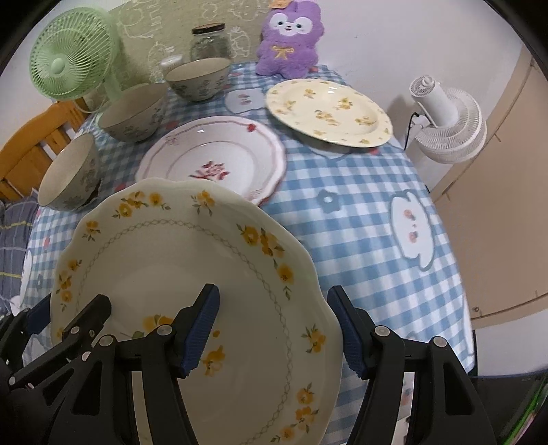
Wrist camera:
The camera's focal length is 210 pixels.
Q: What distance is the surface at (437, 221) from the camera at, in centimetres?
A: 22.9 centimetres from the camera.
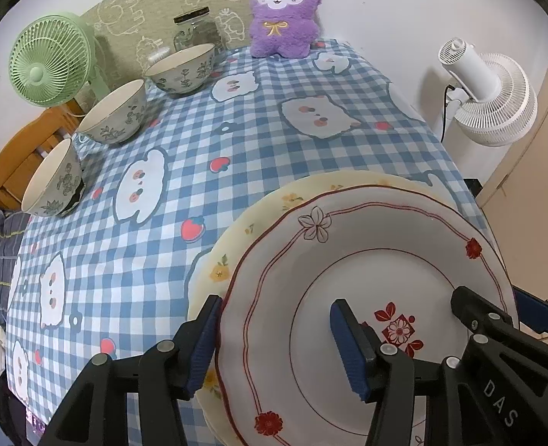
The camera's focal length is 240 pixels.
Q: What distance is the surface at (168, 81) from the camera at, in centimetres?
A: 29.5 centimetres from the camera.
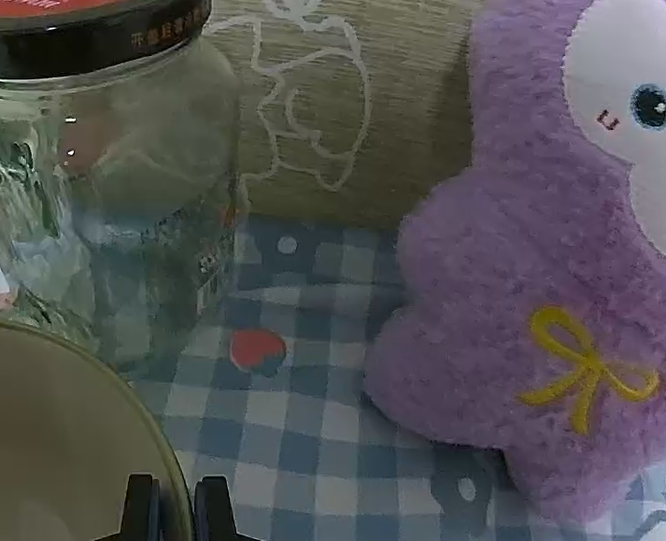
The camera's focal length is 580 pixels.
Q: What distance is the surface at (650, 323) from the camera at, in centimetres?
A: 14.3 centimetres from the camera.
